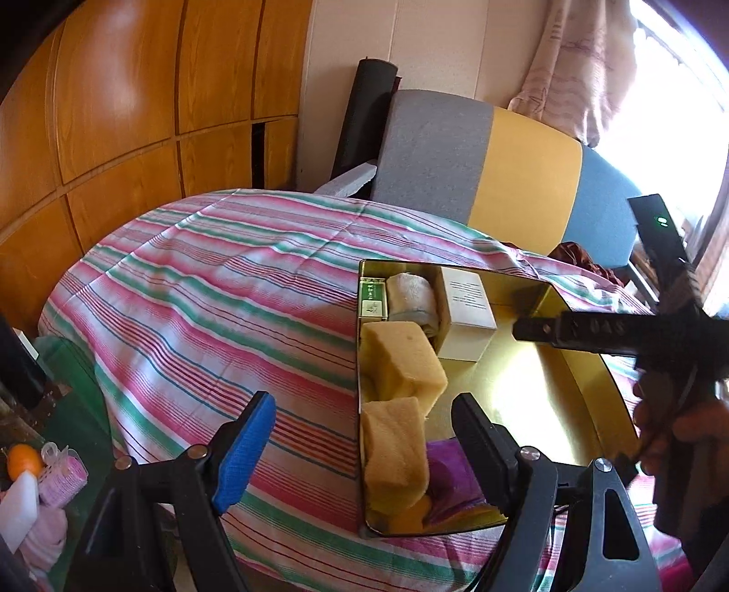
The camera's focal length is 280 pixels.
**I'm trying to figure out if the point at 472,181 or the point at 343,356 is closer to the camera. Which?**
The point at 343,356

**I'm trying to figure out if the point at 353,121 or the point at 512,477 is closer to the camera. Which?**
The point at 512,477

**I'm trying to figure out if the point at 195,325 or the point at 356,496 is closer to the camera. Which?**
The point at 356,496

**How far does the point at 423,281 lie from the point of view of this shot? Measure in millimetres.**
About 309 mm

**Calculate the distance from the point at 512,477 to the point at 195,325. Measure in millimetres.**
About 321 mm

